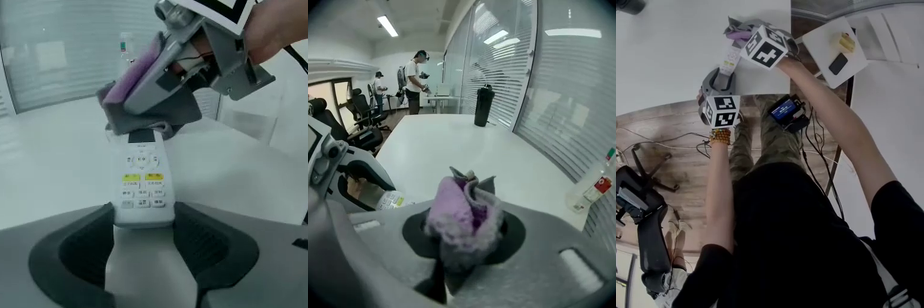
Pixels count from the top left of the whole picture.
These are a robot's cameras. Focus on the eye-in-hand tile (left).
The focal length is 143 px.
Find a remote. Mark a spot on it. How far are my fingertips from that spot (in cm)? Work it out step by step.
Where the fingertips would meet: at (151, 204), depth ≈ 11.0 cm
Remote: at (141, 177), depth ≈ 10.9 cm
Forward = object depth - fingertip depth = 10.9 - 11.0 = -0.1 cm
Right of the fingertips ≈ -0.8 cm
Down from the fingertips ≈ -2.3 cm
Straight-line distance = sqrt(forward^2 + right^2 + down^2) = sqrt((-0.1)^2 + (-0.8)^2 + (-2.3)^2) = 2.4 cm
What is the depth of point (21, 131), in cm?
27.2
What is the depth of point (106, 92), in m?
0.165
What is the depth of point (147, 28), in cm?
51.3
